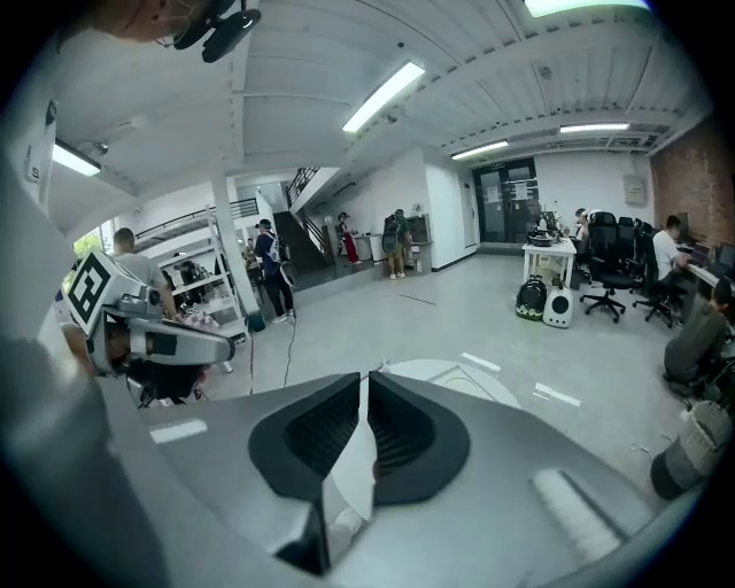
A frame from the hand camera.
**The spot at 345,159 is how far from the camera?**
Roughly 2.87 meters from the viewpoint.

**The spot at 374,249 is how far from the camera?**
Roughly 4.39 meters from the viewpoint.

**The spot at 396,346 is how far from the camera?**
Roughly 1.66 meters from the viewpoint.

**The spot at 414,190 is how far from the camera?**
Roughly 3.32 meters from the viewpoint.

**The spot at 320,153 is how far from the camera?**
Roughly 2.62 meters from the viewpoint.

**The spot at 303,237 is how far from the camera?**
Roughly 6.04 meters from the viewpoint.

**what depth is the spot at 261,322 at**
Somewhere near 2.53 meters.

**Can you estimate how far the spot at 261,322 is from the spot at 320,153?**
Somewhere around 3.11 meters.

